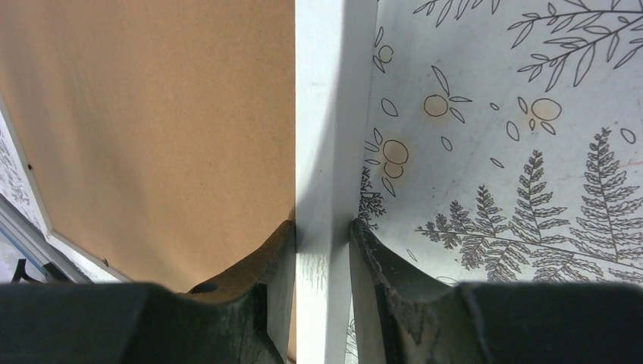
the surface at <133, 43> observed depth ... 19 centimeters
proximity winner the surface at <491, 91> vs the surface at <446, 306> ... the surface at <446, 306>
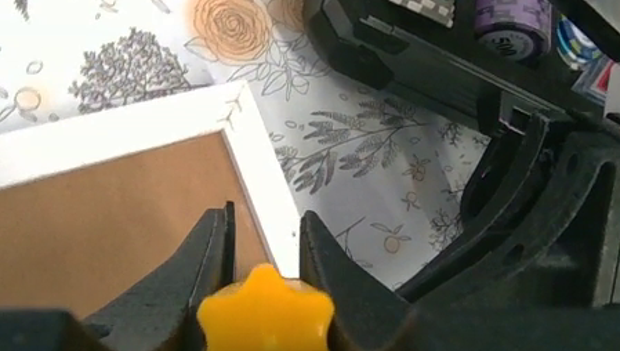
the surface at <95, 152> observed depth ... 21 centimeters
proximity winner the surface at <604, 283> vs the surface at <105, 79> ... the surface at <604, 283>
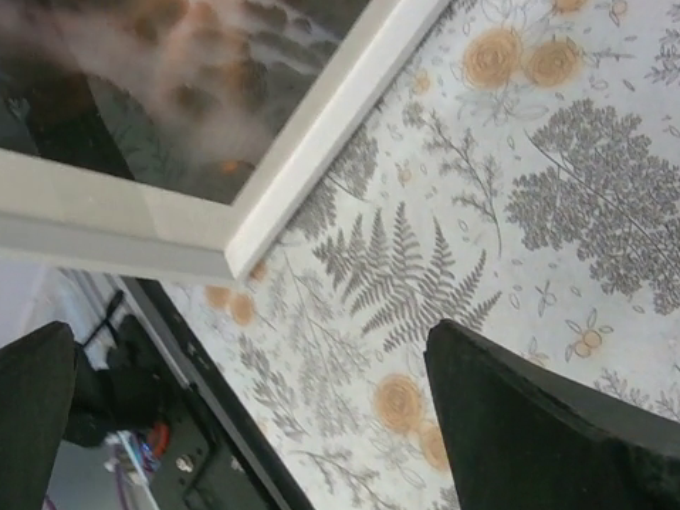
the surface at <77, 253> observed depth ... 39 centimeters
proximity winner the surface at <555, 196> vs the surface at <39, 482> ... the surface at <39, 482>
